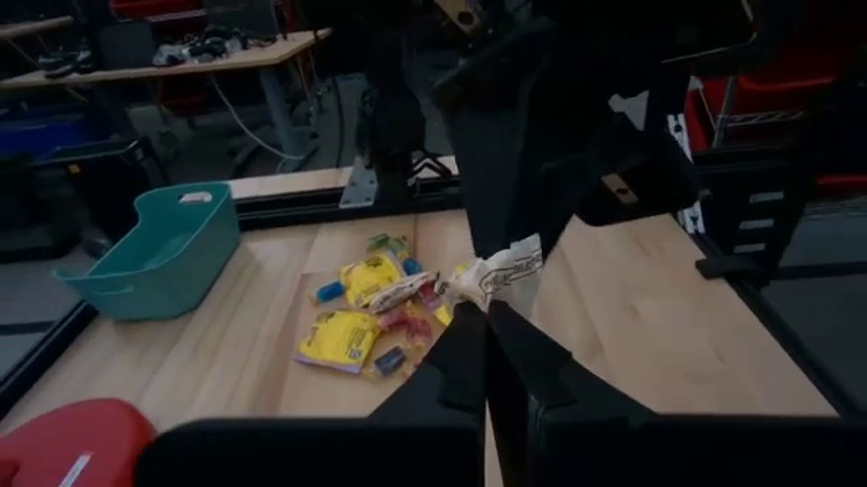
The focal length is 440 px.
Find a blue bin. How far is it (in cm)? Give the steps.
Position in the image: (152, 277)
Opposite edges: (100, 311), (230, 194)
Apparent span = √((230 − 100)² + (311 − 194)²) = 175 px
Real span ≈ 20.0 cm
Depth = focal length × real span / apparent span = 440 × 20.0 / 175 = 50.3 cm
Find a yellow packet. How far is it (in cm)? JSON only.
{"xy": [335, 346], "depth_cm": 42.6}
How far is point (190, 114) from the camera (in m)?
3.137
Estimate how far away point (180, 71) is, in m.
2.319
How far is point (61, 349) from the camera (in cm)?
48.2
